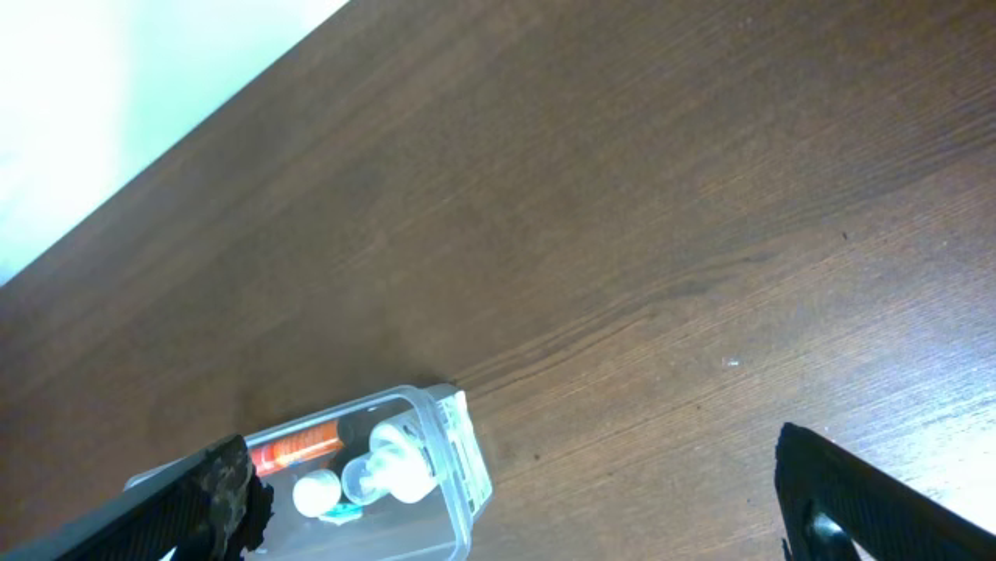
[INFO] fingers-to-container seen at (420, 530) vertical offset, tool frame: Down 0.34 m.
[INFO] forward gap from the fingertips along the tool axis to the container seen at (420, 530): 0.26 m.
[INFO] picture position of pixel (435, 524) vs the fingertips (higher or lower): Lower.
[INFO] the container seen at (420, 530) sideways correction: Left 0.07 m.
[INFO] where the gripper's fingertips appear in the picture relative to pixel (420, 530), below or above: Above.
